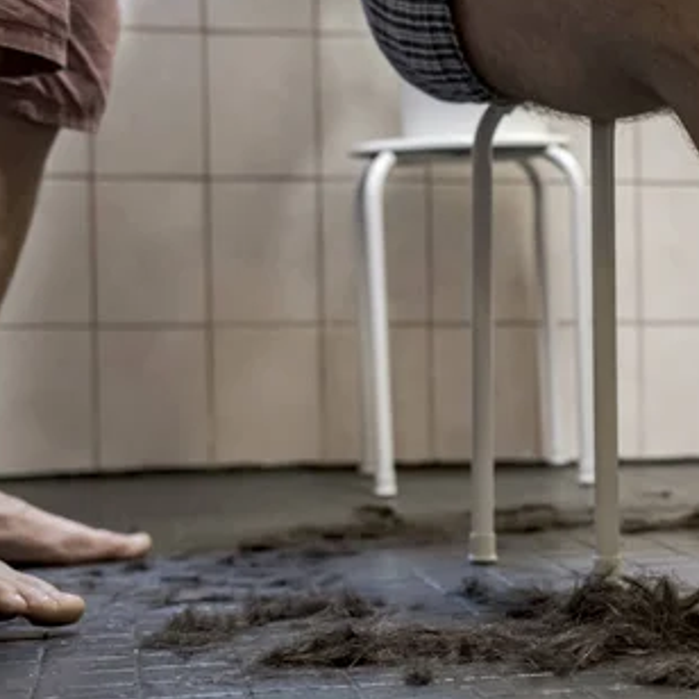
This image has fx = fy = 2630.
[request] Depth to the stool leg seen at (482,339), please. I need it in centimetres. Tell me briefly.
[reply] It's roughly 251 centimeters from the lens.
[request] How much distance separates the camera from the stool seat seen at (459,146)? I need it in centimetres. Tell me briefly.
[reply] Somewhere near 326 centimeters.
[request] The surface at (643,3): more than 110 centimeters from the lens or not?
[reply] Yes
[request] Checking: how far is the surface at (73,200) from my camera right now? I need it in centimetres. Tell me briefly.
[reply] The camera is 358 centimeters from the surface at (73,200).
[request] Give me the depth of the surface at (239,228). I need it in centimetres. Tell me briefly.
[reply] That's 364 centimeters.
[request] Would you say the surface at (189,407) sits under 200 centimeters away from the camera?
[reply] No
